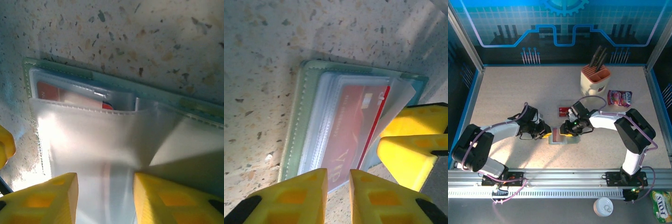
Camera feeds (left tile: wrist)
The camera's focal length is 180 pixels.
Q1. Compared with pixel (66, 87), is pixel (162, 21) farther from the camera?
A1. No.

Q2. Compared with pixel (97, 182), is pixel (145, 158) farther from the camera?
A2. No.

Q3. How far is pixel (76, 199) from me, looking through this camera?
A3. ~8.7 cm.

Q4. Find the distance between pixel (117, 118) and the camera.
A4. ~8.1 cm.

